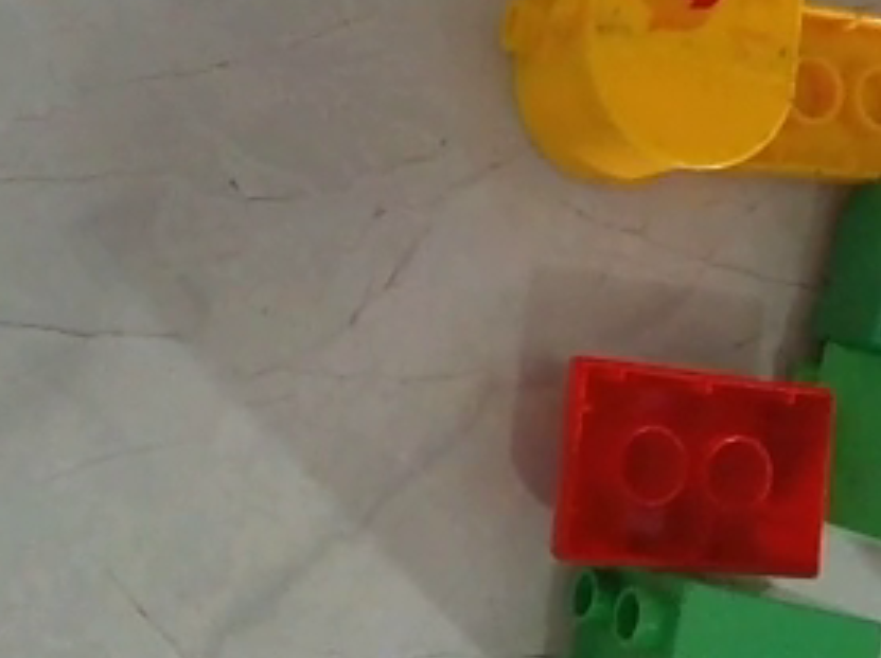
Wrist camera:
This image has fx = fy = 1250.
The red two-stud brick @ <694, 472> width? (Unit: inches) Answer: 1.2 inches.
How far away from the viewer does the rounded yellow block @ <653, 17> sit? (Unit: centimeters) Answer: 19.9 centimeters.
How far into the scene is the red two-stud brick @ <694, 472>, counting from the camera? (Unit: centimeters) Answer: 20.4 centimeters.
